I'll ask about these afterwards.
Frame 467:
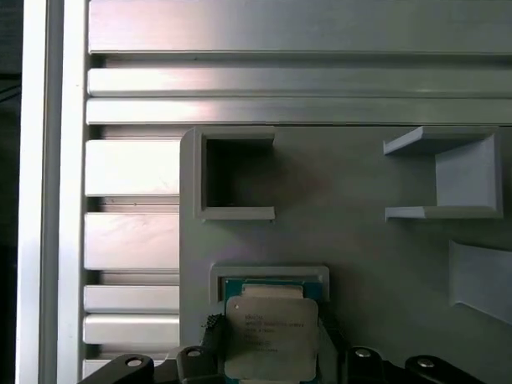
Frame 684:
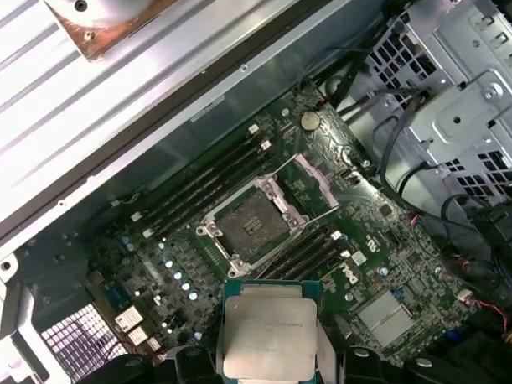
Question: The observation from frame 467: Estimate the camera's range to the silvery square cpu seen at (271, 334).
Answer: around 15.0 cm

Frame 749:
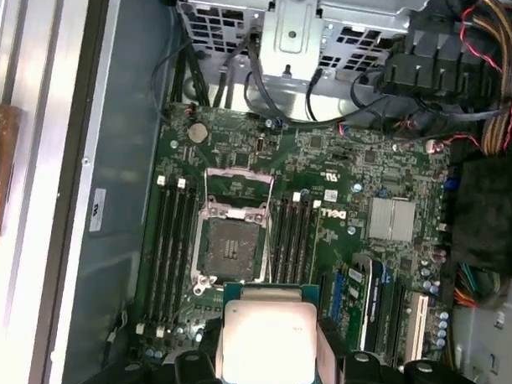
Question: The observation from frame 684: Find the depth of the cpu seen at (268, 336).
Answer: around 15.1 cm

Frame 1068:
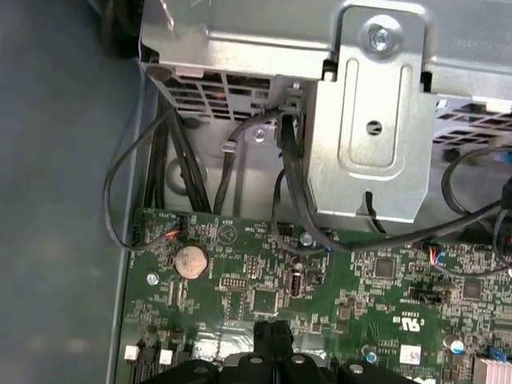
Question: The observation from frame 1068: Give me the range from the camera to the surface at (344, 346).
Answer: around 21.0 cm

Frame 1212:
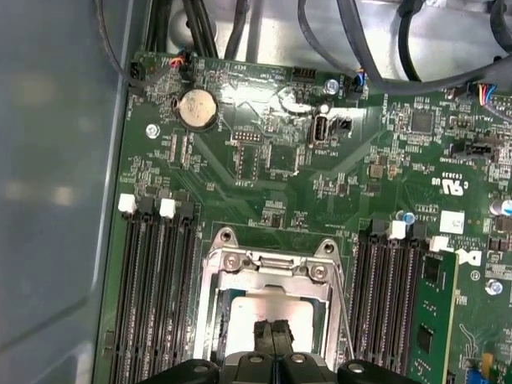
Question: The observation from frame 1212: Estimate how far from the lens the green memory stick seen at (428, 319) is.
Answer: around 16.2 cm

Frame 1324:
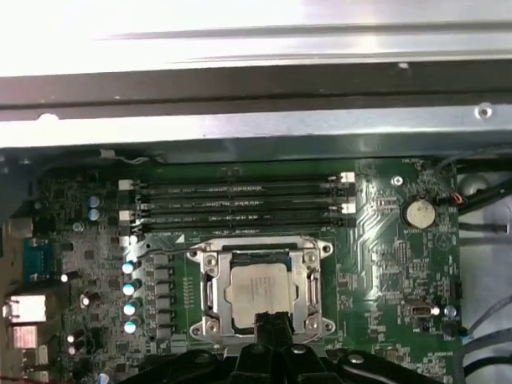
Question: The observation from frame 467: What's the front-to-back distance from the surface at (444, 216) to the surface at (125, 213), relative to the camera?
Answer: around 4.4 cm

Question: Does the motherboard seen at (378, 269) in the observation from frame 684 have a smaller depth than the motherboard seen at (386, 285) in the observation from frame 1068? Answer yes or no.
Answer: no

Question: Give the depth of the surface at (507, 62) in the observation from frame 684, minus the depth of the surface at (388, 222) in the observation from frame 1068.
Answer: 4.9 cm

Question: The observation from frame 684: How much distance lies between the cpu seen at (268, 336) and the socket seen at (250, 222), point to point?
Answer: around 19.7 cm

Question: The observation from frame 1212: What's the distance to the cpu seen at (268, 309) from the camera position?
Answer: around 17.0 cm

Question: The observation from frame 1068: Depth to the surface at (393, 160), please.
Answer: around 13.2 cm

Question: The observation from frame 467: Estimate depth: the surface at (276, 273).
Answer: around 16.3 cm

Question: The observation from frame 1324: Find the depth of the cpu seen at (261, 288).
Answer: around 22.7 cm

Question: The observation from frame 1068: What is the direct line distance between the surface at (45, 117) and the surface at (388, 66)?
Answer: around 13.0 cm

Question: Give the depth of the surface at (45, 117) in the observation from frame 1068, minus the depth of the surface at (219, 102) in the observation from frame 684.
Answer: -13.5 cm

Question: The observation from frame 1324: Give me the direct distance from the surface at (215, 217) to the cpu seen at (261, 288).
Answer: around 5.8 cm

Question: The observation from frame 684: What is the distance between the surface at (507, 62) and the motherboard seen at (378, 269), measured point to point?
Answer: around 21.6 cm

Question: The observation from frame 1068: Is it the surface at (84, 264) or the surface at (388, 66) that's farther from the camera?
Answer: the surface at (84, 264)

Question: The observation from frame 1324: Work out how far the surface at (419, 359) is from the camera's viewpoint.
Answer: around 23.6 cm

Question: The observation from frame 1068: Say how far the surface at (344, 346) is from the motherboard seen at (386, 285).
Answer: around 4.7 cm

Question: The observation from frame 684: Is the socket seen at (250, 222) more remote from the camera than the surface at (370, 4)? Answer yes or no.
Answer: yes

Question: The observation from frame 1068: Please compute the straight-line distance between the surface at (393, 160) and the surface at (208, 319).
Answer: around 14.7 cm

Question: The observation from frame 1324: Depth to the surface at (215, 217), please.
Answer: around 23.4 cm

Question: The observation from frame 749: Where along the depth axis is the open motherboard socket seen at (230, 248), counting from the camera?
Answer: around 33.9 cm

